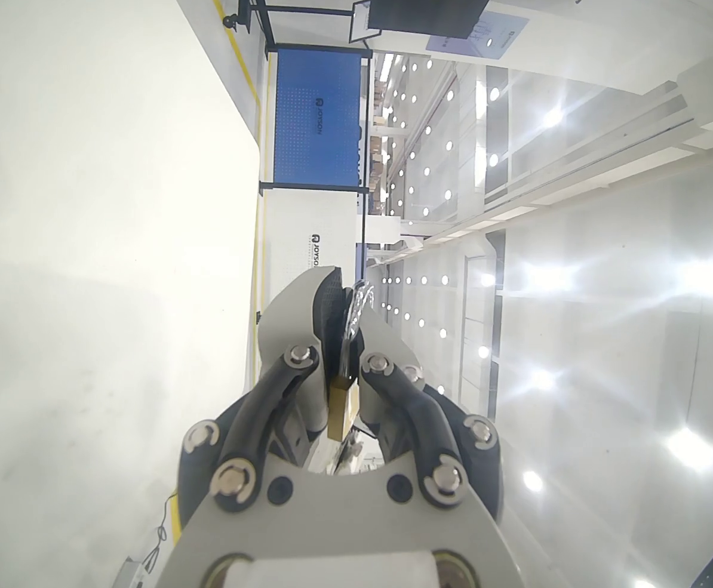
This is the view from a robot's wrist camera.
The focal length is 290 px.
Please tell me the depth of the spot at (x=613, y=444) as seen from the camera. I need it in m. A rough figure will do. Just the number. 5.18
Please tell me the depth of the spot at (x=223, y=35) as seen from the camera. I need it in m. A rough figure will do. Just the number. 1.89
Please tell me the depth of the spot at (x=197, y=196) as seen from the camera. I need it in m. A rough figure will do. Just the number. 0.39
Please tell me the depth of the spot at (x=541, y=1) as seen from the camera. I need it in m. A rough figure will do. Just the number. 2.35
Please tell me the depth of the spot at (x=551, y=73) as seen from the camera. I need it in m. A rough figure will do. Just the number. 3.07
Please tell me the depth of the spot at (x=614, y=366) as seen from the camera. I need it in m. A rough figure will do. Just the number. 5.24
